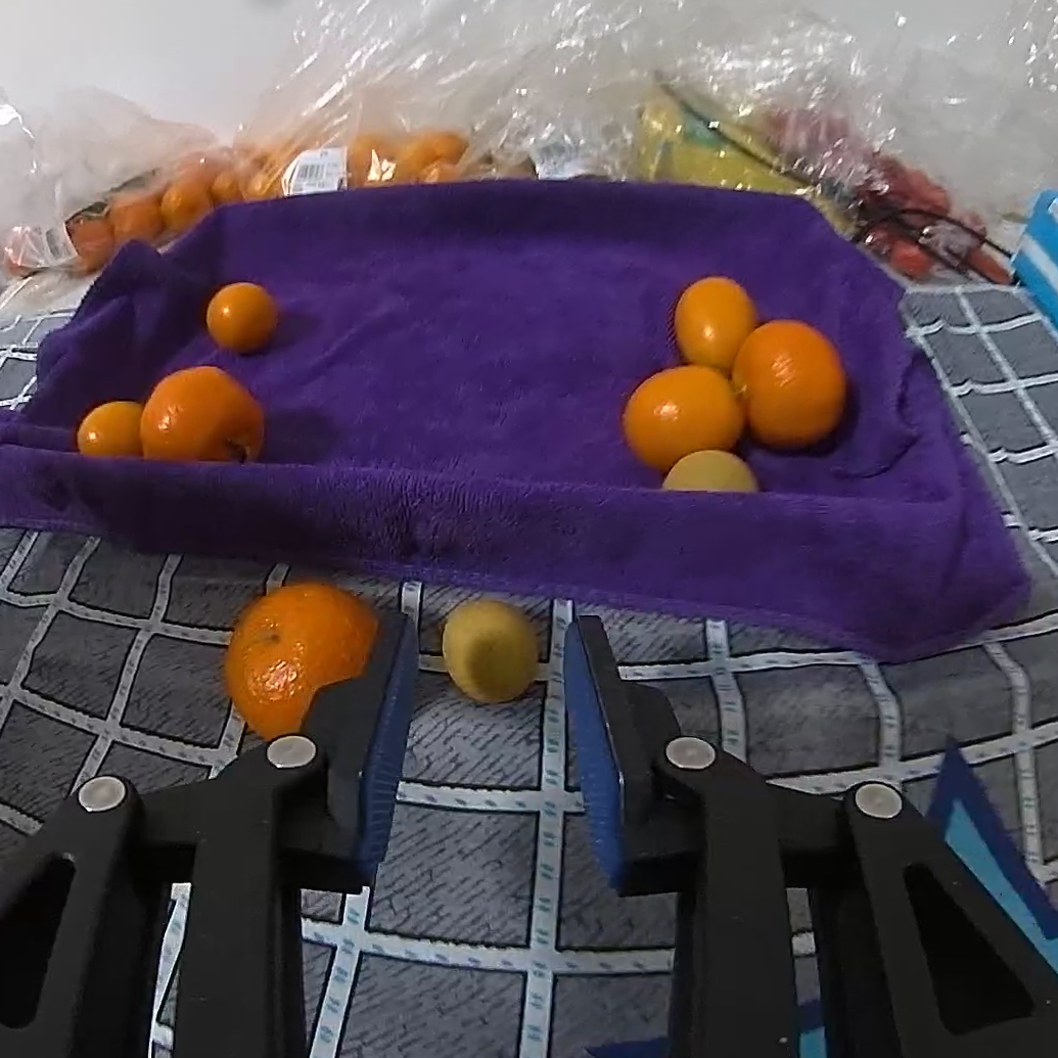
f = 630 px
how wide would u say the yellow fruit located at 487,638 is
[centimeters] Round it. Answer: 2 centimeters
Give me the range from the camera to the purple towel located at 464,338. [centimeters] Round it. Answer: 25 centimeters
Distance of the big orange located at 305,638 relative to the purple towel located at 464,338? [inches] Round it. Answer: 6 inches
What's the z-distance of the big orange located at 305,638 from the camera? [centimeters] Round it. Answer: 13 centimeters
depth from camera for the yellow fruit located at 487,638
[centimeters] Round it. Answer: 14 centimeters
